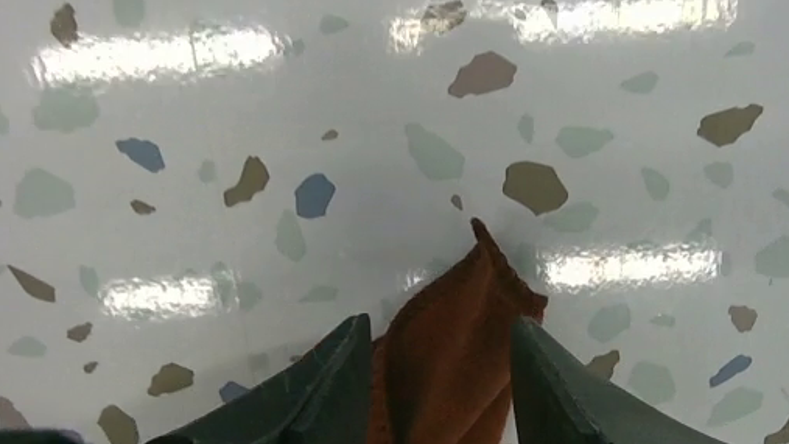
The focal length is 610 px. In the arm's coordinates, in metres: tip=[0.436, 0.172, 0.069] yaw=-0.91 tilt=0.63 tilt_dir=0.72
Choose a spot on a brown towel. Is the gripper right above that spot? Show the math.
Brown towel: pixel (441, 396)
Spot straight below the gripper: (448, 272)
Gap right in the picture ≈ -0.002 m
Gap up in the picture ≈ -0.040 m
Picture right, in the arm's axes = (cos(yaw), sin(yaw)) = (cos(-0.91), sin(-0.91)) = (0.614, -0.790)
Picture up, in the arm's axes = (-sin(yaw), cos(yaw)) = (0.790, 0.614)
Move = gap right × picture right + gap up × picture up = -0.002 × (0.614, -0.790) + (-0.040) × (0.790, 0.614) = (-0.033, -0.023) m
Target = tip + move = (0.436, 0.172) + (-0.033, -0.023) = (0.403, 0.149) m
Distance to move = √((-0.033)² + (-0.023)²) = 0.040 m
Lined up (within 0.02 m)? 0.040 ≥ 0.02, so no
